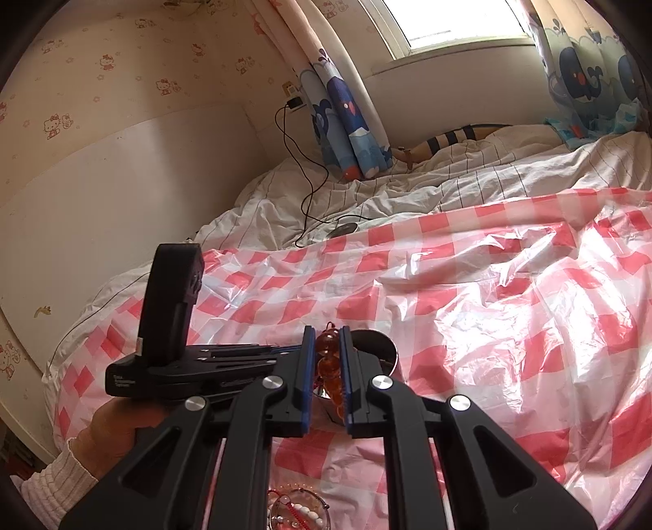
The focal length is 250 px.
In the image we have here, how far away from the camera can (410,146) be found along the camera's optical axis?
86.1cm

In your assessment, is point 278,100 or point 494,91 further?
point 278,100

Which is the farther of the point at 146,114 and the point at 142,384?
the point at 146,114

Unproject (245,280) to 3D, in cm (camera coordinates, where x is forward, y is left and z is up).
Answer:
(58.8, 19.7, -1.6)

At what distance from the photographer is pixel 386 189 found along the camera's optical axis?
70.2 centimetres

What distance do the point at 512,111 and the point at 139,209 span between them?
4.604 feet

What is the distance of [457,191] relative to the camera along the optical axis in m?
0.54

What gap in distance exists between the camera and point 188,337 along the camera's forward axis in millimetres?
405

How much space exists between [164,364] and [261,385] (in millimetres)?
92

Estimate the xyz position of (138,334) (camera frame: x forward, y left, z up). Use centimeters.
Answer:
(12.0, 11.8, -3.8)

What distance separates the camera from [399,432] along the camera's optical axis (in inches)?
2.09

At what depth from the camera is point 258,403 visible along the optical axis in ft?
0.21

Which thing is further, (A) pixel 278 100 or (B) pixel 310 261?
(A) pixel 278 100

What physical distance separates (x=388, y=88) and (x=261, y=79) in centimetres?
62.3

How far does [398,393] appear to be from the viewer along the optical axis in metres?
0.07

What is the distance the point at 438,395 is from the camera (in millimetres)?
205

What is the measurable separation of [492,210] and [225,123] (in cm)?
114.0

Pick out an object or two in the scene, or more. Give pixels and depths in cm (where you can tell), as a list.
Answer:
- black cable [305, 169]
- steel bowl [383, 340]: 25.9 cm
- glass dish [297, 509]
- amber beads [328, 359]: 11.6 cm
